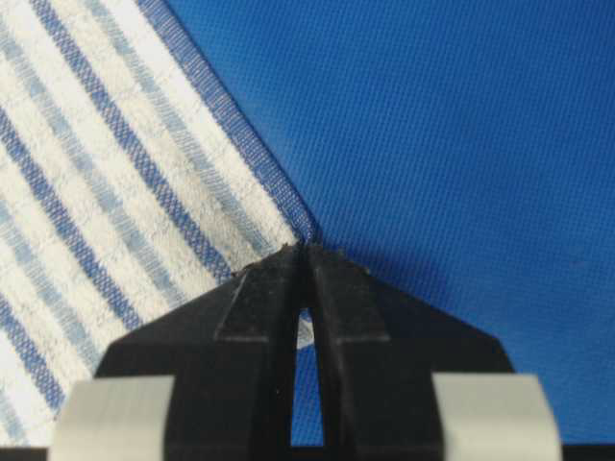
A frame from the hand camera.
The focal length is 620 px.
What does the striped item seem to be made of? Woven fabric
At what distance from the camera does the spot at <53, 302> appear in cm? roughly 16.4cm
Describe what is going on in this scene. A black gripper reaches in from the bottom edge, with its fingertips at the corner of a striped cream and blue cloth. The cloth lies on a plain blue surface that fills the rest of the view.
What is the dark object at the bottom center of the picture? The gripper's black fingers
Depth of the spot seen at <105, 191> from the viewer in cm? roughly 16.4cm
